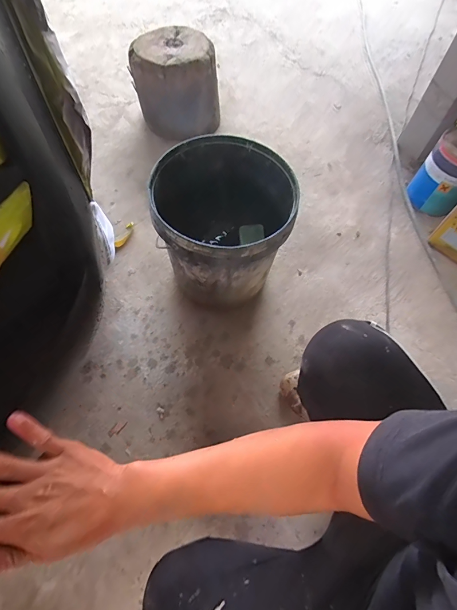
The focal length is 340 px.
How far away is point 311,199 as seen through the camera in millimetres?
1096

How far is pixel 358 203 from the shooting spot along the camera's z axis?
1.125 metres

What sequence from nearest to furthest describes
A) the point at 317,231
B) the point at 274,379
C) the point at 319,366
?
the point at 319,366, the point at 274,379, the point at 317,231

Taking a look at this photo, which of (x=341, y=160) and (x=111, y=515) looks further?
(x=341, y=160)

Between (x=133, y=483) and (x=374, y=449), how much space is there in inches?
8.84

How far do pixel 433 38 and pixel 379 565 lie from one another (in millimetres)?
2258

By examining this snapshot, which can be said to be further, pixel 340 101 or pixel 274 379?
pixel 340 101

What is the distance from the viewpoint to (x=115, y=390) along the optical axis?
81.6 centimetres

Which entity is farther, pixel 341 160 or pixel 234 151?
pixel 341 160

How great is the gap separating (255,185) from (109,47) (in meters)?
1.127

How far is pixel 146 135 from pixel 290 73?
25.92 inches

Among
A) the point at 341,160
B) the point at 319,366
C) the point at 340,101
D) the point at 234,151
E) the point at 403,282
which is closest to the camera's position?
the point at 319,366

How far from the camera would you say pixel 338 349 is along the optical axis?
16.37 inches

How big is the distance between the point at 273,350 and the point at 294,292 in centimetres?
18.7

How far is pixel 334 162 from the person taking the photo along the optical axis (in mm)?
1167

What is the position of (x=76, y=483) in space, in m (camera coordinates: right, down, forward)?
(-0.142, 0.166, 0.313)

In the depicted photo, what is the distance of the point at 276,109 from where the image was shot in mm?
1264

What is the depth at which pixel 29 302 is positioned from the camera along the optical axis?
377 millimetres

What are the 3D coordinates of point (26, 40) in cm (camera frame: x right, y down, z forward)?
(-18.2, -23.8, 30.3)

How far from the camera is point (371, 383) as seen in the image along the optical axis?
400 mm

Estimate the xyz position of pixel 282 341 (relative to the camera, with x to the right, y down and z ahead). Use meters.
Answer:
(0.142, 0.097, 0.883)

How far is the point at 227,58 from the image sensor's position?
4.469 ft

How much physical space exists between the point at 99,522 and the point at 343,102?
4.902 feet
